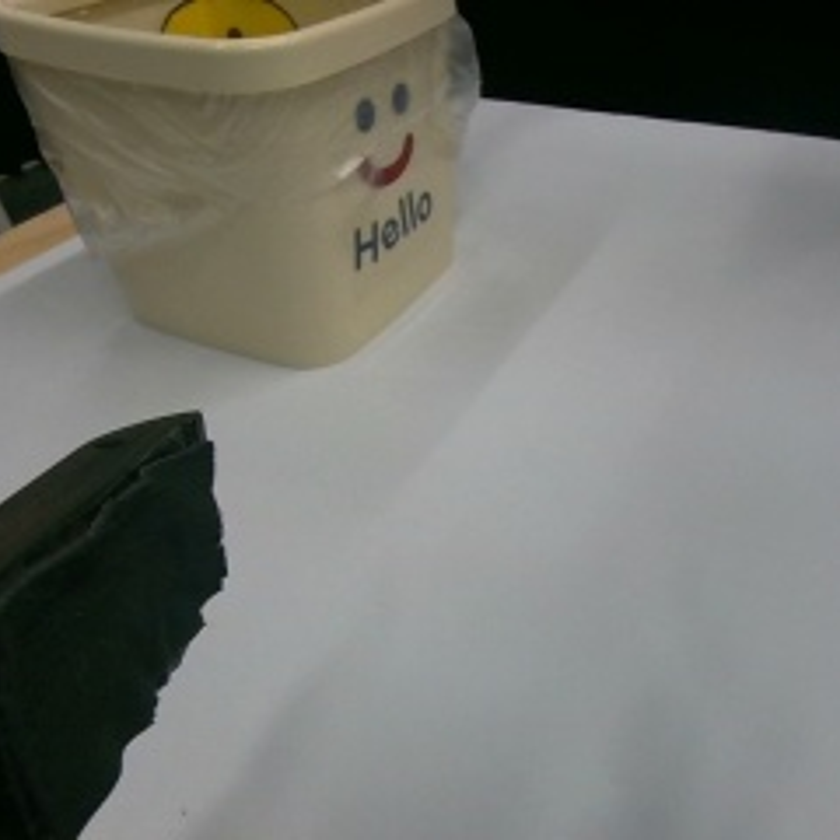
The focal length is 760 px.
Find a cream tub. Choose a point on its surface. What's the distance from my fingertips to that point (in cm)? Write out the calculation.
Where the fingertips would meet: at (576, 470), depth ~ 11.4 cm
Cream tub: at (253, 194), depth ~ 31.0 cm
Forward = object depth - fingertip depth = 31.0 - 11.4 = 19.6 cm
Right of the fingertips ~ -11.5 cm
Down from the fingertips ~ -10.0 cm
Straight-line distance = sqrt(forward**2 + right**2 + down**2) = sqrt(19.6**2 + (-11.5)**2 + (-10.0)**2) = 24.8 cm
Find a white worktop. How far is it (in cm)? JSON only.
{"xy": [607, 456], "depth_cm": 31.4}
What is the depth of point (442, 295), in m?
0.417
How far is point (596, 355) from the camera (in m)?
0.371
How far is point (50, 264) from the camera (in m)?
0.460
